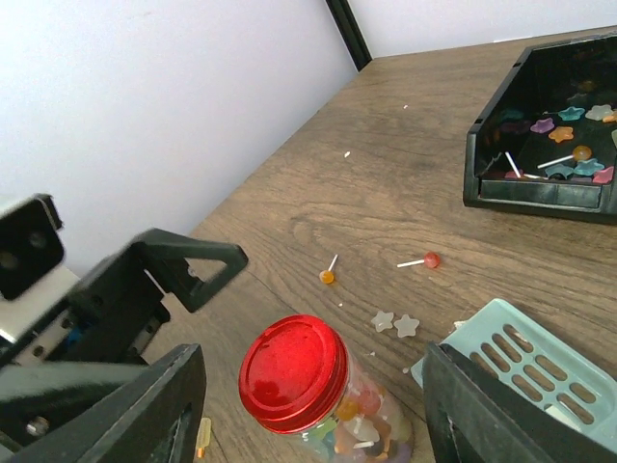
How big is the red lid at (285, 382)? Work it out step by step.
Real size ~ 6.1 cm
Endpoints: (253, 415), (335, 333)
Size in the image = sqrt((335 - 253)**2 + (415 - 333)**2) = 116 px
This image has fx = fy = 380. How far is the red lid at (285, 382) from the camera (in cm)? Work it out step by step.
Depth = focal length * real size / size in the image = 380 * 6.1 / 116 = 20.0 cm
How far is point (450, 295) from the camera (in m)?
0.328
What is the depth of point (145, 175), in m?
0.656
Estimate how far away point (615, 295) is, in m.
0.262
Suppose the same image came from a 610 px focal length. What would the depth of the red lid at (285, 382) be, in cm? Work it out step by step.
Depth = focal length * real size / size in the image = 610 * 6.1 / 116 = 32.1 cm
